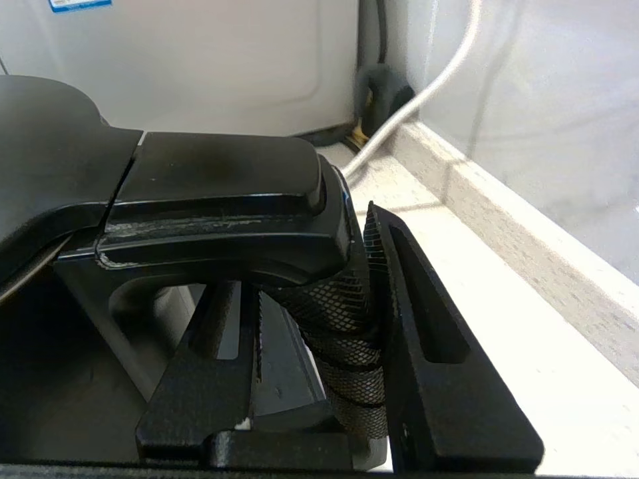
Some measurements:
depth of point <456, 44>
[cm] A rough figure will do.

Point <456, 44> sits about 36 centimetres away.

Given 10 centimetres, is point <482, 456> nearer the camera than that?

Yes

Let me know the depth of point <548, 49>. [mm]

286 millimetres, roughly.

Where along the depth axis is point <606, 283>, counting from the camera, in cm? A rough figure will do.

27 centimetres.

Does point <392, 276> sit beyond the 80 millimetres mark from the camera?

Yes

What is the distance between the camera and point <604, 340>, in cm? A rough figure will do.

Maybe 28 centimetres.

